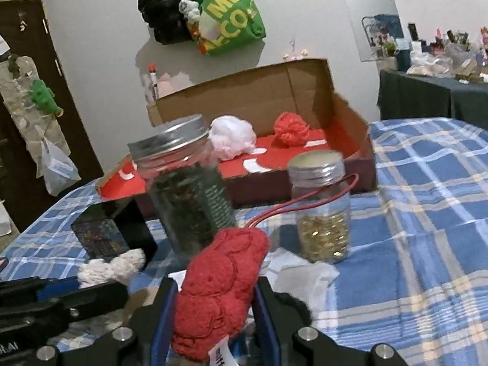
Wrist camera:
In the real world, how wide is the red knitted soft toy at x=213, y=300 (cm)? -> 3.1 cm
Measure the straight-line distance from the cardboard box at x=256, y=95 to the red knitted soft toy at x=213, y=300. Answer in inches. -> 17.7 in
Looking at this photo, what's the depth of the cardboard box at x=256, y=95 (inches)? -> 18.0 in
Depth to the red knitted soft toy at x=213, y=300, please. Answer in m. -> 0.104 m
